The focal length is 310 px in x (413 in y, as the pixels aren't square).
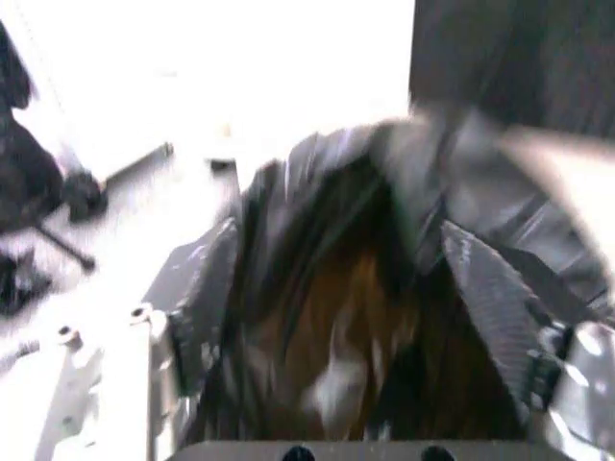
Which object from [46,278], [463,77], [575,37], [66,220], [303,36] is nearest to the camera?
[575,37]

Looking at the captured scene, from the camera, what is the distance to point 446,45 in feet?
1.114

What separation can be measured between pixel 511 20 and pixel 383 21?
0.152 m

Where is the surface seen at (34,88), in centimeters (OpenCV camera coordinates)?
(-83.3, -32.9, 95.3)

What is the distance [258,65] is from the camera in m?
0.564

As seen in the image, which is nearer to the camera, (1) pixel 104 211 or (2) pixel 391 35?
(2) pixel 391 35

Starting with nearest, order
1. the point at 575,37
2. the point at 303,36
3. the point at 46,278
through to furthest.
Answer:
the point at 575,37, the point at 303,36, the point at 46,278

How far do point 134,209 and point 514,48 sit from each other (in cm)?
107.3

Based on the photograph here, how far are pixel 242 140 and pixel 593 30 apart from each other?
22.32 inches

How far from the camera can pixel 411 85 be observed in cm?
38.3

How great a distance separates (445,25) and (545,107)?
117mm

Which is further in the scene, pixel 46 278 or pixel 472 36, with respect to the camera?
pixel 46 278

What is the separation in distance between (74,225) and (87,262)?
22.2 centimetres

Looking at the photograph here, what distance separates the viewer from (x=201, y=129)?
3.647 ft

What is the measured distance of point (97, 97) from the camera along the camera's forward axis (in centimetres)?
98.9

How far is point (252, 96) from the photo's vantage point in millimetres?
608

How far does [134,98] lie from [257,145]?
2.245 feet

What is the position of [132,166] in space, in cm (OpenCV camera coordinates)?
(-68.0, -19.1, 122.5)

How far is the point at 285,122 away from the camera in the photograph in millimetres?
588

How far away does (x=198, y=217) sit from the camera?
1.008 m

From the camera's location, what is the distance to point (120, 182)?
3.768ft

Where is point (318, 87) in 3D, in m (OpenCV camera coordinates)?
(0.023, -0.175, 0.507)
